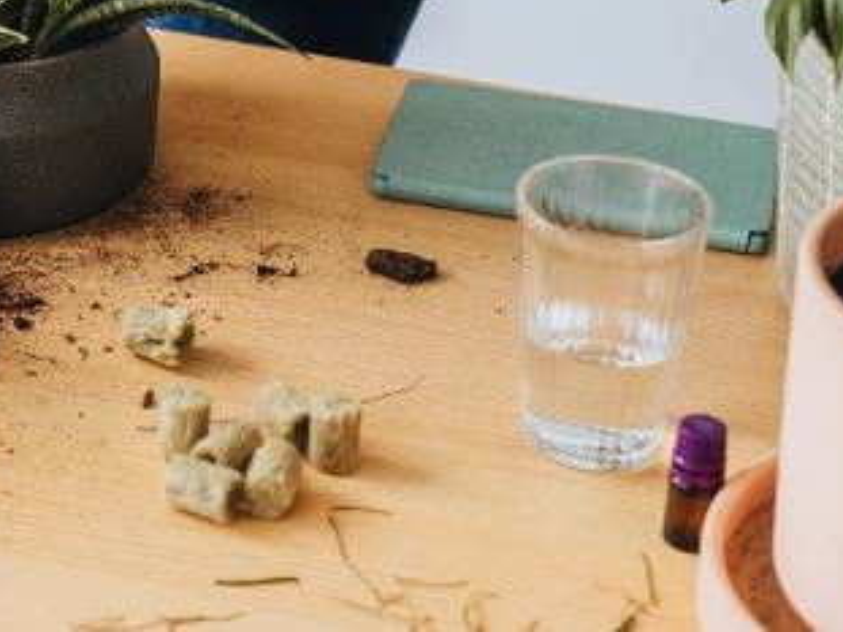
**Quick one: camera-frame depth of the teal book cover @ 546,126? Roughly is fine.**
The teal book cover @ 546,126 sits about 158 centimetres away.

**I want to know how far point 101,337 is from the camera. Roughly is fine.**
142 centimetres or so.

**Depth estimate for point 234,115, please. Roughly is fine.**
Approximately 160 centimetres.

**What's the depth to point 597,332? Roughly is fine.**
Depth: 134 centimetres.

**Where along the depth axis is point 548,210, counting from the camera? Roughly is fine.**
137 centimetres from the camera.

